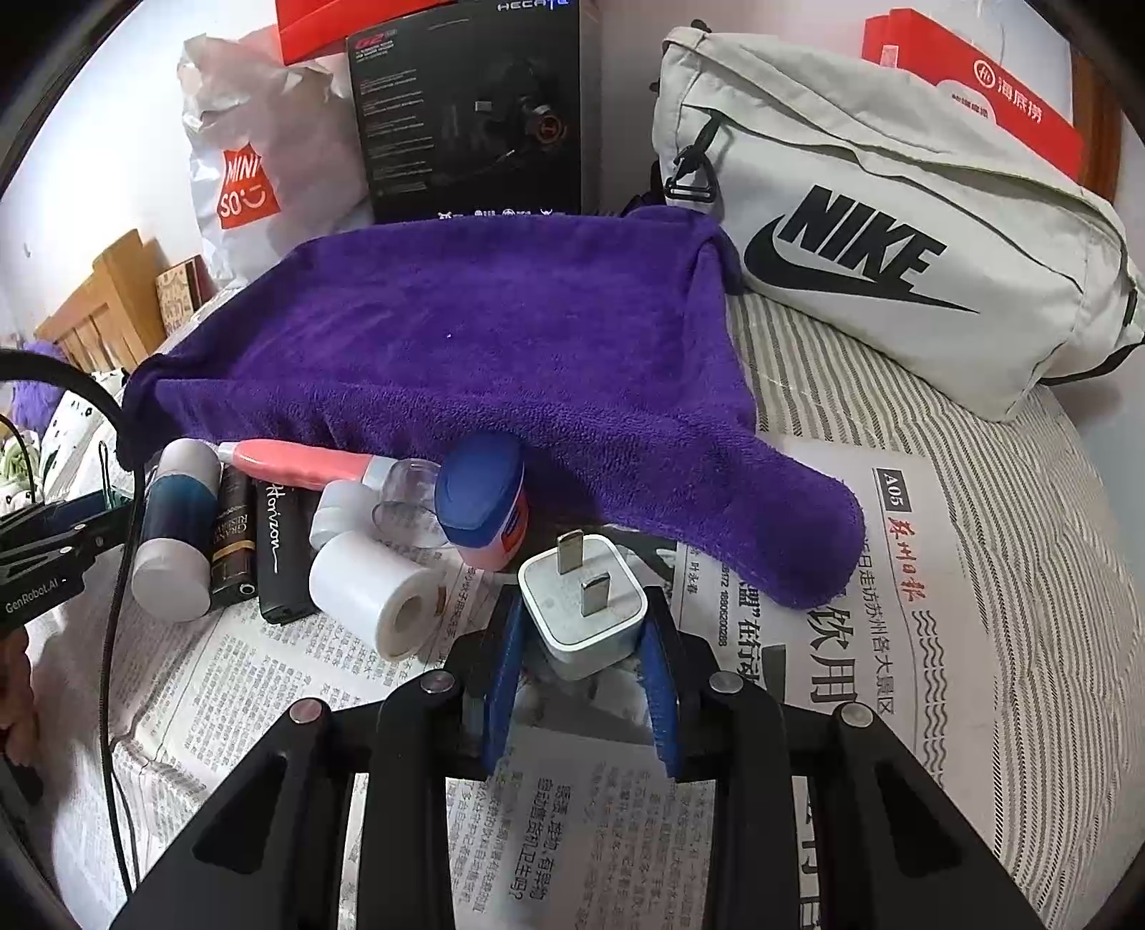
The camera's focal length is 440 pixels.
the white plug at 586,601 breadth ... 0.03m.
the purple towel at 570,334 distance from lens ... 0.21m.
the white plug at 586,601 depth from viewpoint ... 0.10m.
